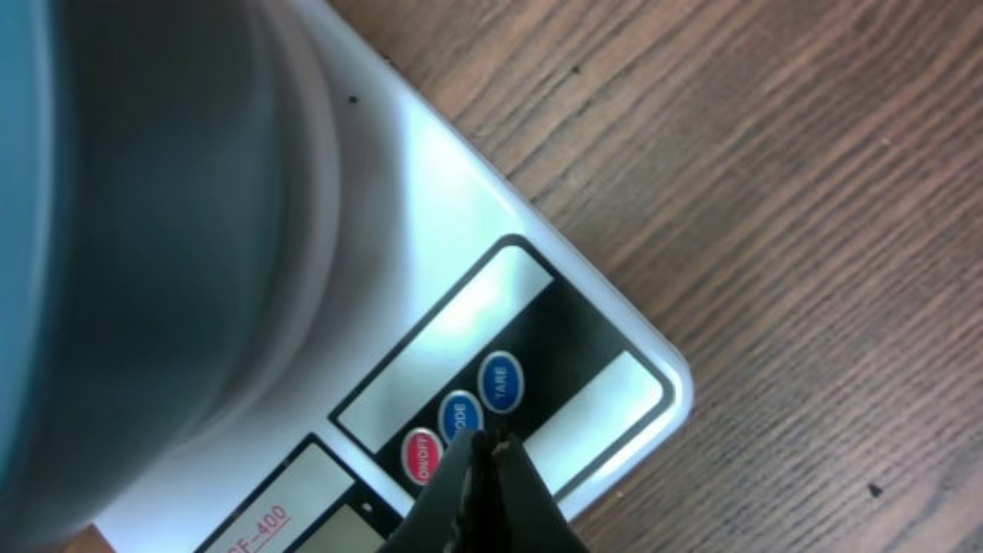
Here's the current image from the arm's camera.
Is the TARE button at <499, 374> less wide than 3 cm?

Yes.

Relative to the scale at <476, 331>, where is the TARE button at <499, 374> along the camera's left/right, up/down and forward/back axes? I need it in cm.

0.6 cm to the right / 1.1 cm down / 0.1 cm forward.

